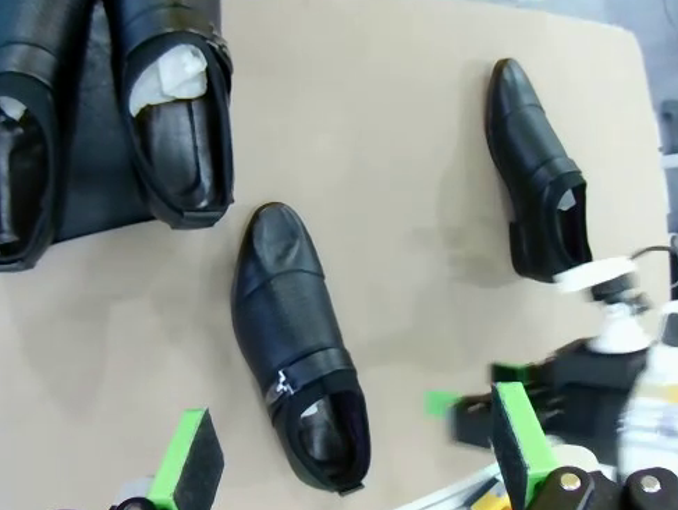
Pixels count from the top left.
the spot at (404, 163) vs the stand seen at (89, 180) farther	The spot at (404, 163)
